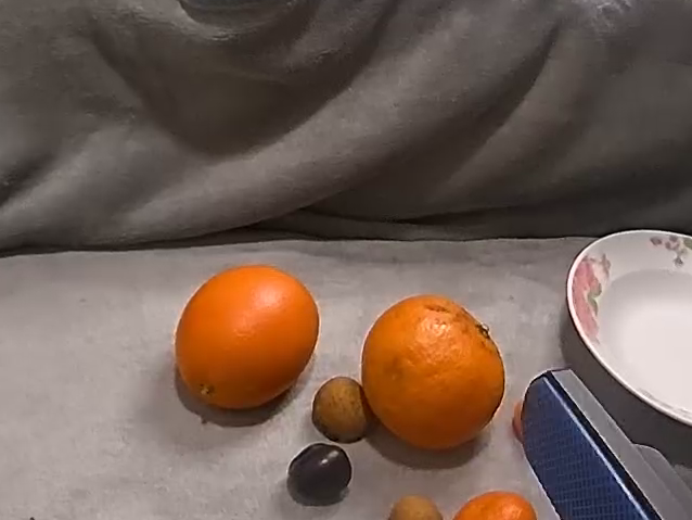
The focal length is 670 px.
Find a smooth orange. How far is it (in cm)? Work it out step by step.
Position in the image: (247, 334)
Endpoints: (246, 265), (246, 411)
Size in pixels = 411 - 265 = 146 px
Physical size ≈ 7.1 cm
Depth = focal length * physical size / size in pixels = 670 * 7.1 / 146 = 32.6 cm
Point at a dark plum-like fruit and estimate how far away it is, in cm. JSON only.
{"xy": [318, 470], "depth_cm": 26.3}
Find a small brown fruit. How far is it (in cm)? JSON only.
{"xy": [340, 405], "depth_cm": 29.5}
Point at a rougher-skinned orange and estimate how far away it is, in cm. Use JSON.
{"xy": [432, 370], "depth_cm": 26.8}
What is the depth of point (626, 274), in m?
0.376
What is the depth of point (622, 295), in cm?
36.7
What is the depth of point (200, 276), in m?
0.401
